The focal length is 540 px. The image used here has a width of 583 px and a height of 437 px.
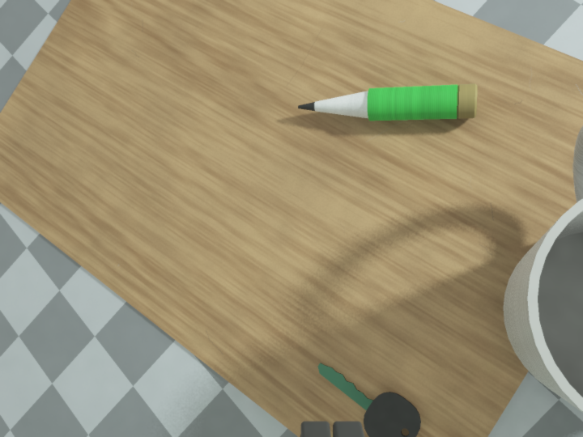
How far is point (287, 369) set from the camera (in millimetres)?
301

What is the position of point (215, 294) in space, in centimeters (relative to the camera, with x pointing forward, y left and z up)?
(32.1, 4.5, -4.5)

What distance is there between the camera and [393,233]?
0.298 metres

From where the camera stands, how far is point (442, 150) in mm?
298

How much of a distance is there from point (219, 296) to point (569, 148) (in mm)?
207

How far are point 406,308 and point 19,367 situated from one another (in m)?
0.250

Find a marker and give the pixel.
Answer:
(404,103)

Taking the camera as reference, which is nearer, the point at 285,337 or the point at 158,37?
the point at 285,337

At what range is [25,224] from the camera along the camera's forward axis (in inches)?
14.69

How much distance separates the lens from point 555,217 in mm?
276

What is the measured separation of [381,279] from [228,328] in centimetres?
9.3

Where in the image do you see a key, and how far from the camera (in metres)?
[380,409], 0.280 metres

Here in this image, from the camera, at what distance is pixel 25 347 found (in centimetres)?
35.5

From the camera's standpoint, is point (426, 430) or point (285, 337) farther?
point (285, 337)

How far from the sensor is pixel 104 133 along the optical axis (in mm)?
366

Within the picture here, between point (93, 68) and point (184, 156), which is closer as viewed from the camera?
point (184, 156)

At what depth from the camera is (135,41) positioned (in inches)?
14.68

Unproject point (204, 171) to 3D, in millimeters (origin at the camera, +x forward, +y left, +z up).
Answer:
(339, 54, 29)

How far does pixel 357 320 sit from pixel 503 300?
0.246 ft
